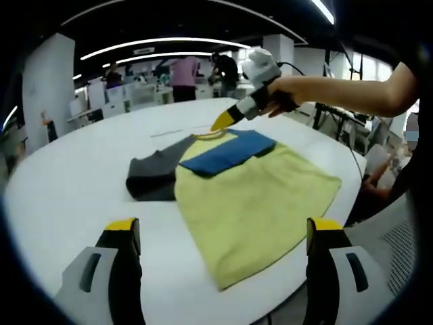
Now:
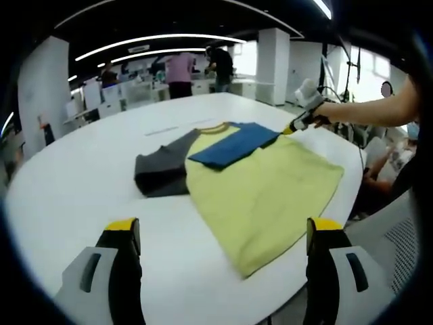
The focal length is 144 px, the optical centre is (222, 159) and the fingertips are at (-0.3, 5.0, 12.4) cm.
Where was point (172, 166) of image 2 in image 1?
[163, 171]
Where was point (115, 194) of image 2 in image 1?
[107, 196]
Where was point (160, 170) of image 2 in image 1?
[152, 175]
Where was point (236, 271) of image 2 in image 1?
[214, 283]
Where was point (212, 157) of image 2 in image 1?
[203, 164]
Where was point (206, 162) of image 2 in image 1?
[195, 169]
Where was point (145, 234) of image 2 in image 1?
[141, 236]
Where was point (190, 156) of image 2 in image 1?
[182, 162]
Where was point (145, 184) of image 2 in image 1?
[136, 188]
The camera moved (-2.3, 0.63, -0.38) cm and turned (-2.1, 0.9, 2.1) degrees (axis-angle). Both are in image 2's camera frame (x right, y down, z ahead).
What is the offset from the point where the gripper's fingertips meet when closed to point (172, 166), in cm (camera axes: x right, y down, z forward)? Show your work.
Same point in image 1: (163, 171)
Lens distortion: too large to triangulate
Estimated depth ~ 30.7 cm
Right of the camera ~ -11.2 cm
Down from the camera ~ 1.6 cm
From the fingertips = (right, down, depth) - fingertips = (-11.2, 1.6, 30.7) - (-0.3, 5.0, 12.4) = (-10.9, -3.4, 18.3) cm
Between the fingers? no
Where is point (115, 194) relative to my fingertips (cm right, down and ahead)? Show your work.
Same point in image 1: (107, 196)
Lens distortion: too large to triangulate
Estimated depth ~ 23.5 cm
Right of the camera ~ -22.7 cm
Down from the camera ~ 7.5 cm
From the fingertips = (right, down, depth) - fingertips = (-22.7, 7.5, 23.5) - (-0.3, 5.0, 12.4) = (-22.4, 2.5, 11.1) cm
Between the fingers? no
